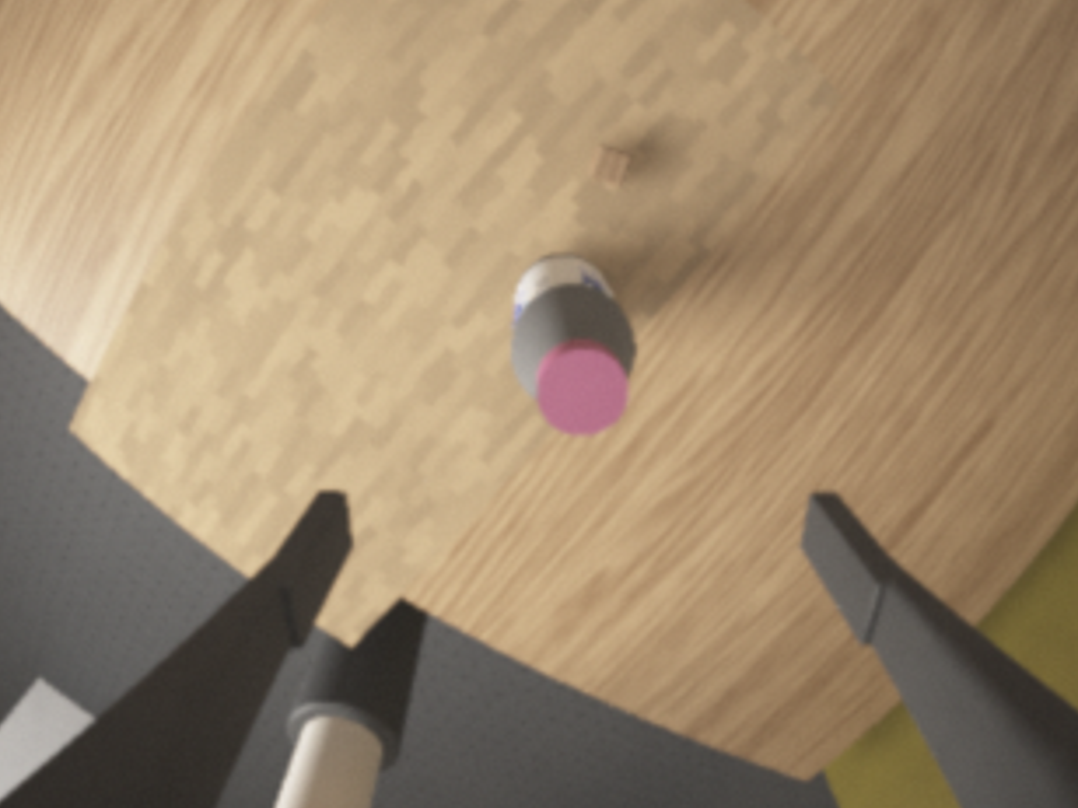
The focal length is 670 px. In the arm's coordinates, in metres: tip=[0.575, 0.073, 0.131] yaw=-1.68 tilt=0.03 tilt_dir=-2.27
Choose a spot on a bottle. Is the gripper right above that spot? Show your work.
Bottle: pixel (579, 369)
Spot straight below the gripper: (564, 404)
Offset right in the image ~ 0.005 m
Offset up in the image ~ 0.013 m
Image right, in the arm's axes = (cos(yaw), sin(yaw)) = (cos(-1.68), sin(-1.68)) = (-0.109, -0.994)
Image up, in the arm's axes = (-sin(yaw), cos(yaw)) = (0.994, -0.109)
Move = offset right * image right + offset up * image up = 0.005 * (-0.109, -0.994) + 0.013 * (0.994, -0.109) = (0.012, -0.006) m
New position = tip + move = (0.575, 0.073) + (0.012, -0.006) = (0.587, 0.067) m
Length of the move = sqrt(0.012**2 + (-0.006)**2) = 0.013 m
Lined up (within 0.02 m)? 0.013 < 0.02, so yes
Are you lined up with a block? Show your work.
Block: pixel (607, 166)
Spot straight below the gripper: (564, 404)
Offset right in the image ~ 0.028 m
Offset up in the image ~ 0.076 m
Image right, in the arm's axes = (cos(yaw), sin(yaw)) = (cos(-1.68), sin(-1.68)) = (-0.109, -0.994)
Image up, in the arm's axes = (-sin(yaw), cos(yaw)) = (0.994, -0.109)
Move = offset right * image right + offset up * image up = 0.028 * (-0.109, -0.994) + 0.076 * (0.994, -0.109) = (0.072, -0.036) m
New position = tip + move = (0.575, 0.073) + (0.072, -0.036) = (0.647, 0.037) m
Length of the move = sqrt(0.072**2 + (-0.036)**2) = 0.080 m
Lined up (within 0.02 m)? 0.080 >= 0.02, so no
